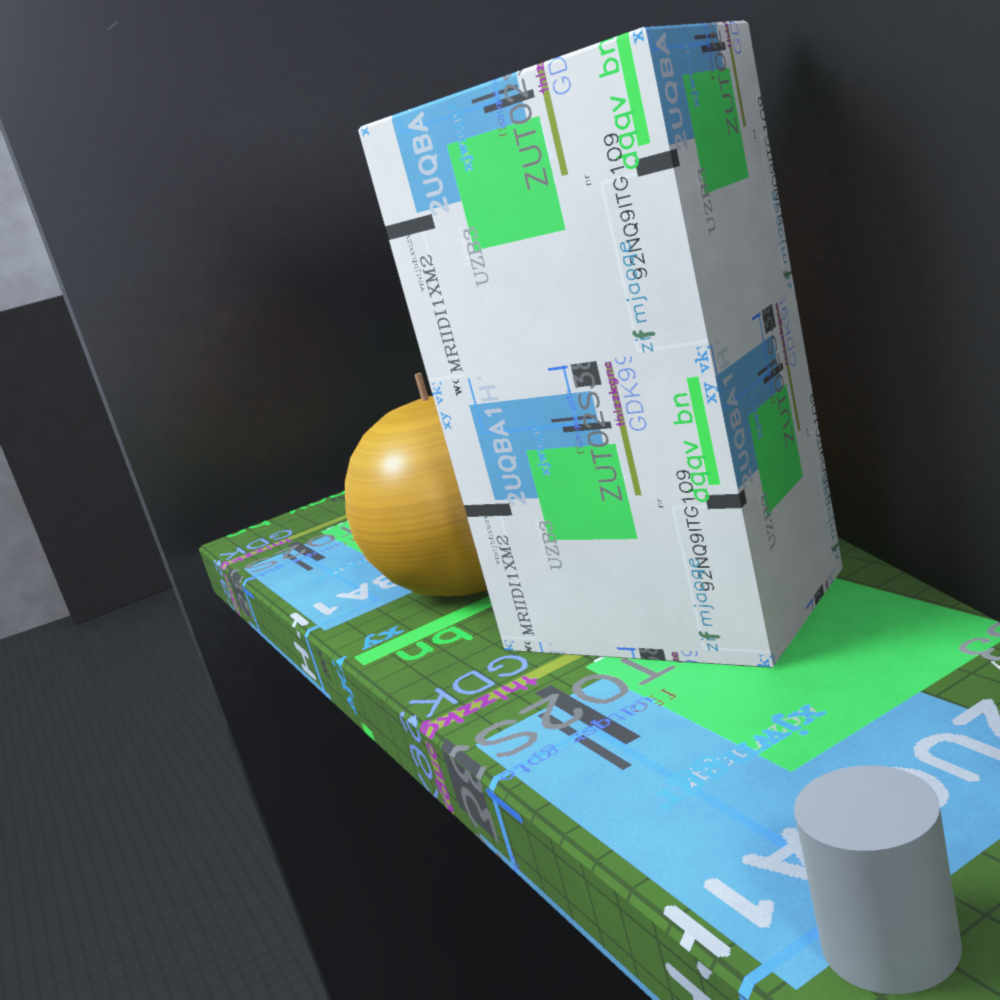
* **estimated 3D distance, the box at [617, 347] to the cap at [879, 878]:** 15.0 centimeters
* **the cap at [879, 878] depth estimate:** 16.4 centimeters
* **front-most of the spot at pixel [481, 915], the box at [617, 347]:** the box at [617, 347]
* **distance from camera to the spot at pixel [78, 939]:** 164.4 centimeters
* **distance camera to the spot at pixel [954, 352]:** 25.8 centimeters
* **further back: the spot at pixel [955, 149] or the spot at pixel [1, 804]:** the spot at pixel [1, 804]
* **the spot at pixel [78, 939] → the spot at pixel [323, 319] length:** 139.5 centimeters
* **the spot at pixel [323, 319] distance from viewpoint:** 66.4 centimeters
